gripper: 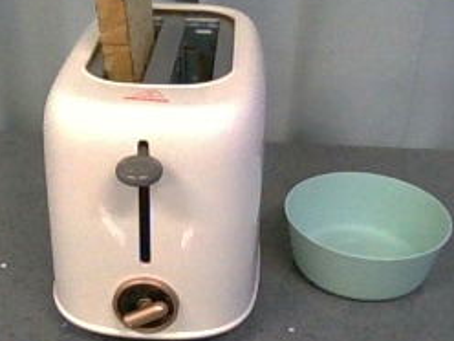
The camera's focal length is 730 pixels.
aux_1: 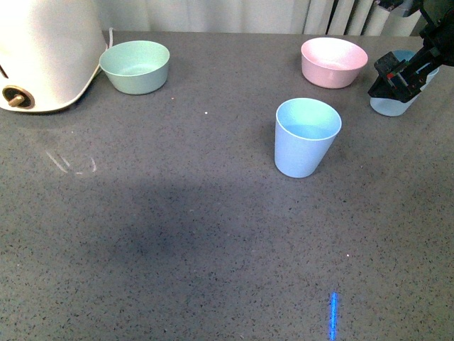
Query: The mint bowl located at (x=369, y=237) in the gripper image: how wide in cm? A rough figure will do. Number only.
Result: 11
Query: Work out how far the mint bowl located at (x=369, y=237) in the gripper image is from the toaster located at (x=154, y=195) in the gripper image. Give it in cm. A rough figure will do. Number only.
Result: 24
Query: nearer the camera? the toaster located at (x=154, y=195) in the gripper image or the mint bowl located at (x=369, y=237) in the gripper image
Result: toaster
